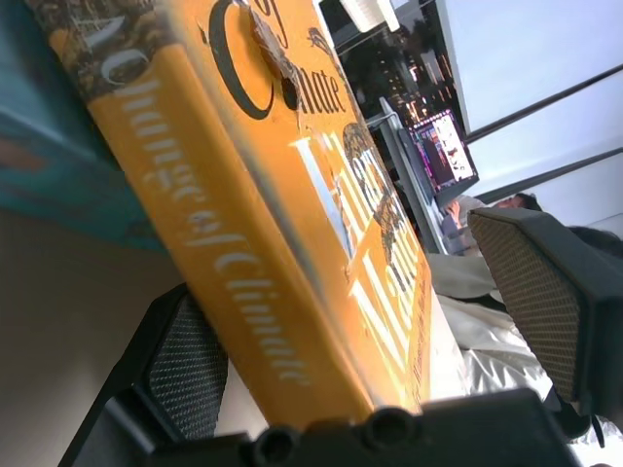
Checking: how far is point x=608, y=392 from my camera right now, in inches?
Around 2.6 in.

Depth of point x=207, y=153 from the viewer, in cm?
It's roughly 6.8 cm from the lens.

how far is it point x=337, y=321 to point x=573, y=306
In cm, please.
approx 4.2 cm

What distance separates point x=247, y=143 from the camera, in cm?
The camera is 7.4 cm from point x=247, y=143.

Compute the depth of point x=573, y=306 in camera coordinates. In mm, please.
Looks like 63 mm.

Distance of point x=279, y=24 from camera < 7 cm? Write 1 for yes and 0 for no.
0

